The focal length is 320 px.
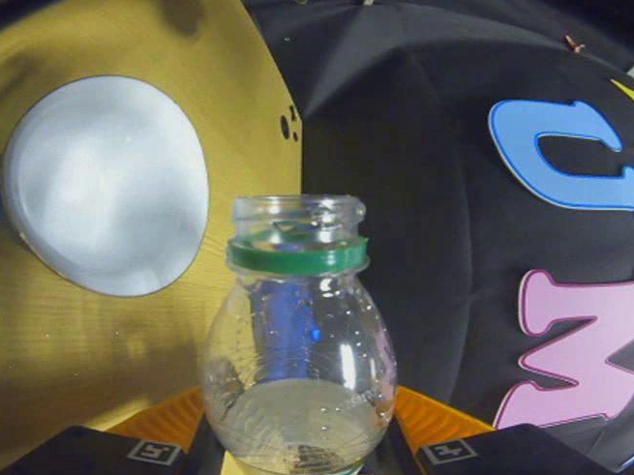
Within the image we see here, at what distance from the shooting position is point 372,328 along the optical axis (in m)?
0.089

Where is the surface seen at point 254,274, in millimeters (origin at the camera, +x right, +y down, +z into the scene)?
(-16, 10, 81)

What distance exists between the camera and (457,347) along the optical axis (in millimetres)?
448

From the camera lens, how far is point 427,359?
45.9 cm

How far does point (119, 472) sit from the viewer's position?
46 mm

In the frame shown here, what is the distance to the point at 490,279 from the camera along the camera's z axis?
0.468 meters

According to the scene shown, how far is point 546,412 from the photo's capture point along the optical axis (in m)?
0.341

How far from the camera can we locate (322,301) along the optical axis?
8.3 cm

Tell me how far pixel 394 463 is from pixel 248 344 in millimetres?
65

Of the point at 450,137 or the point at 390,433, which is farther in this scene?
the point at 450,137

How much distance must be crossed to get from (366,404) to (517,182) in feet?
1.905

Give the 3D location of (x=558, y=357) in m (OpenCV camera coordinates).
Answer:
(0.403, 0.192, 0.373)

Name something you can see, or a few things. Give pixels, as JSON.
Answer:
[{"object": "tilted water bottle", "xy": [297, 348]}]

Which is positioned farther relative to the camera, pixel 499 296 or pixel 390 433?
pixel 499 296

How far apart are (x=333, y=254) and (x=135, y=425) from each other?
0.313 ft

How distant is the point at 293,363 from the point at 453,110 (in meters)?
0.669

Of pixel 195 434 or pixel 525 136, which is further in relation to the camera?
pixel 525 136

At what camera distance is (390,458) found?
79 mm
